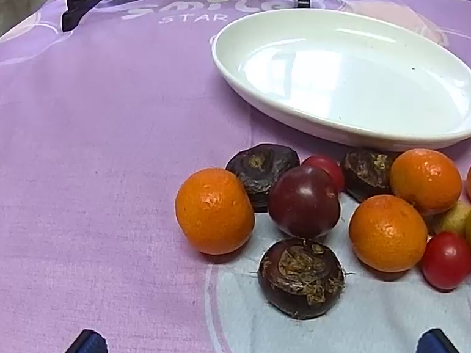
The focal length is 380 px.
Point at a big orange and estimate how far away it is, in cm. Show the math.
Location: (214, 211)
Opposite edges: (195, 173), (233, 250)
Size in pixels = sqrt((233 - 195)^2 + (250 - 173)^2) = 86 px
Physical size ≈ 4.4 cm
Depth = focal length * physical size / size in pixels = 380 * 4.4 / 86 = 19.4 cm
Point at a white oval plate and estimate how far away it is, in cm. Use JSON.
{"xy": [339, 76], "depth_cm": 33.0}
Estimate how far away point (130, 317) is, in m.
0.181
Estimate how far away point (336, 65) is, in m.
0.344
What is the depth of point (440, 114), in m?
0.302
